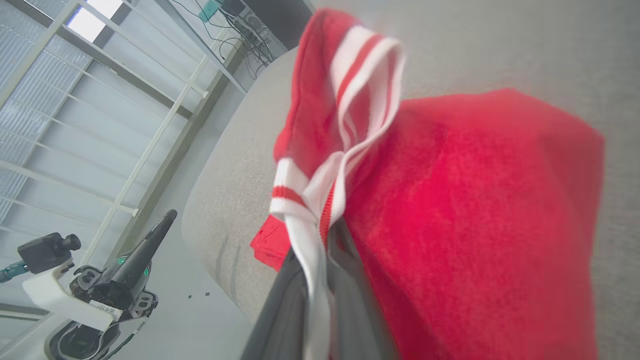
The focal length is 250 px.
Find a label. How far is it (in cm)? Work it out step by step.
Position in the image: (103, 306)
Edges: (95, 300), (120, 316)
Apparent span = √((120 - 95)² + (316 - 300)²) = 30 px
True span ≈ 2.8 cm
Distance = focal length · true span / apparent span = 250 · 2.8 / 30 = 23.3 cm
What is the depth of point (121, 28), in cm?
134.0
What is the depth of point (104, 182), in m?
1.557
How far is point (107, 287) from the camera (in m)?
0.231
